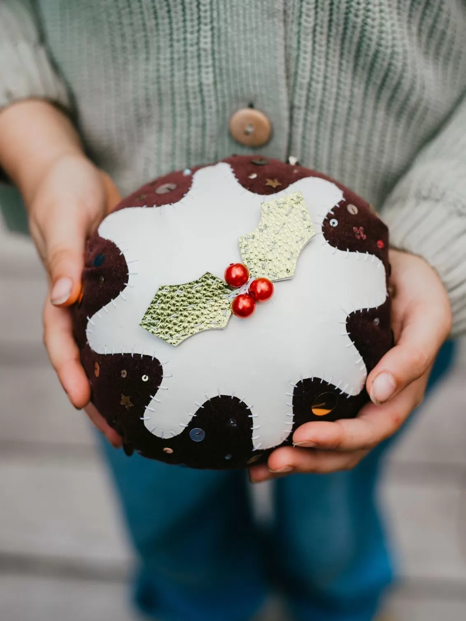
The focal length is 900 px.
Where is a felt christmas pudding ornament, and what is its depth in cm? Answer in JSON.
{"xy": [231, 310], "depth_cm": 45.6}
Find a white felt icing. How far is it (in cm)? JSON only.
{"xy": [243, 341], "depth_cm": 45.6}
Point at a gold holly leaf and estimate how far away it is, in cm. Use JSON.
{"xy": [189, 309], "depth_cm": 45.8}
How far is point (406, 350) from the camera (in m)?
0.48
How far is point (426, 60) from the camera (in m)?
0.53
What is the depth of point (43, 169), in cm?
57.0
